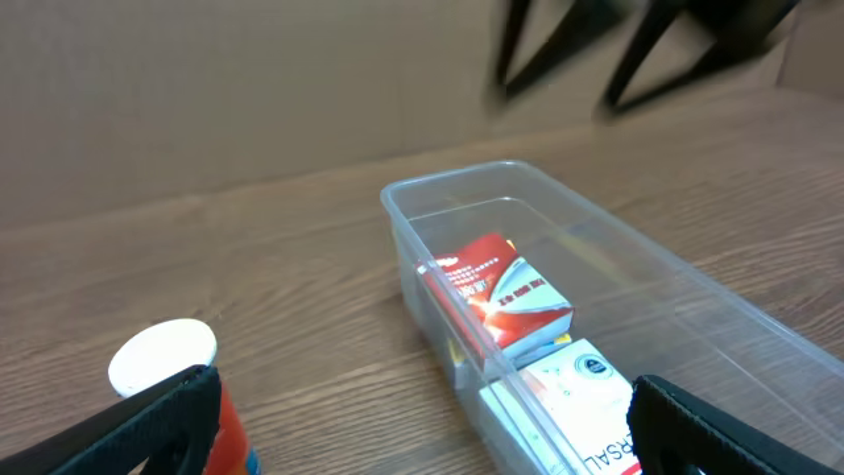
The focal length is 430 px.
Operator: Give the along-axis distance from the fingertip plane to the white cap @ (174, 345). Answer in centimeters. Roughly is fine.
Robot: About 5 cm, forward only.
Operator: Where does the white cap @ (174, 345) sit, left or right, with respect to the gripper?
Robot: The white cap @ (174, 345)? left.
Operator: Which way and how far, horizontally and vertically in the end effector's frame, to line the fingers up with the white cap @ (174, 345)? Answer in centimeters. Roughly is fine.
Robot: Move 9 cm left and 3 cm down.
